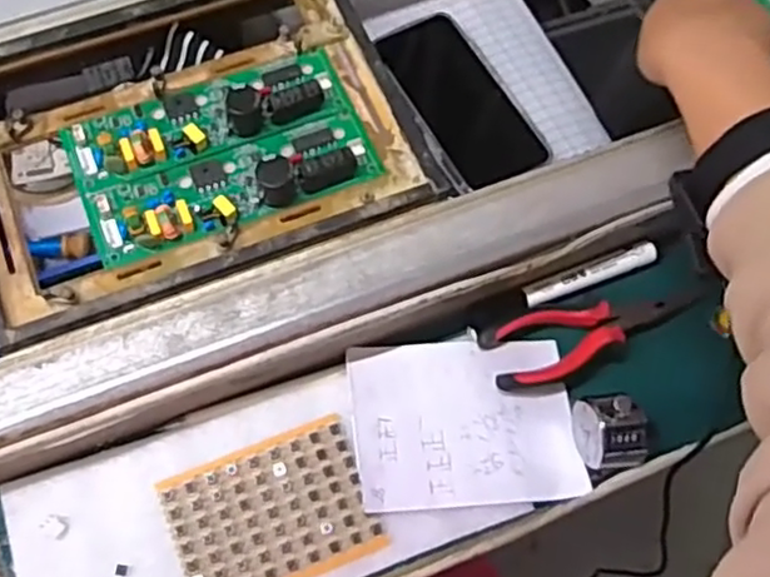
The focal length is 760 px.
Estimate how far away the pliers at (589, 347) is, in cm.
49.6
